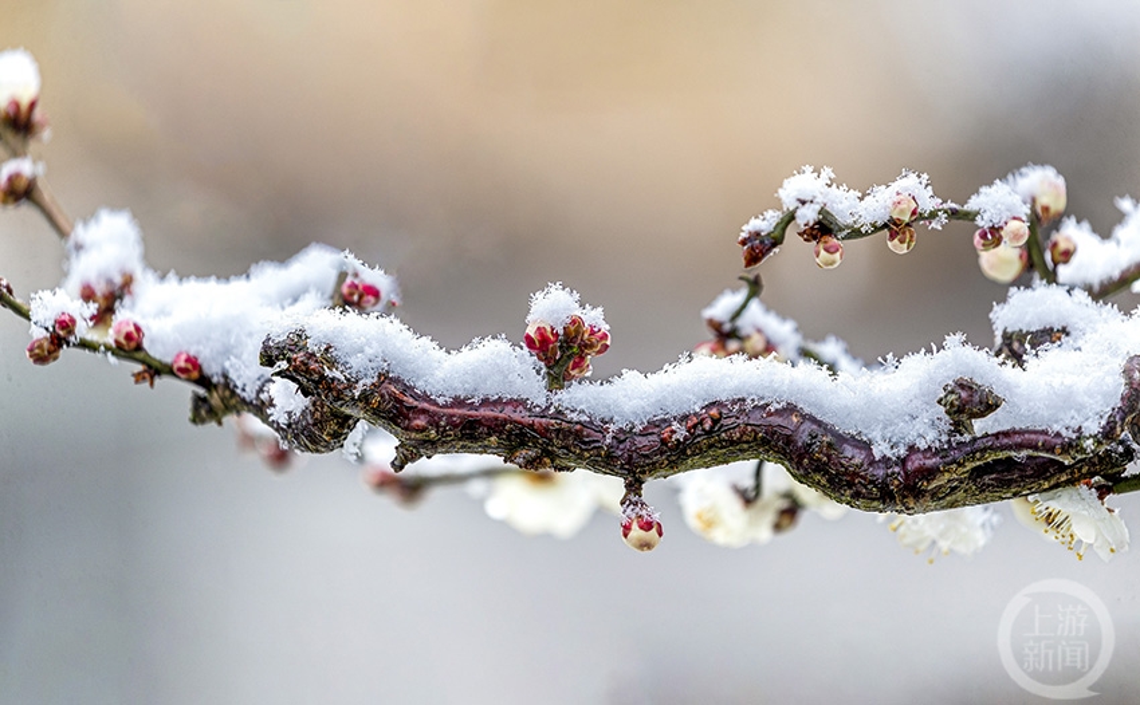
the cluster of buds at <566, 347> width across (mm): 13
camera-to-cluster of buds at <566, 347> distance (mm): 190
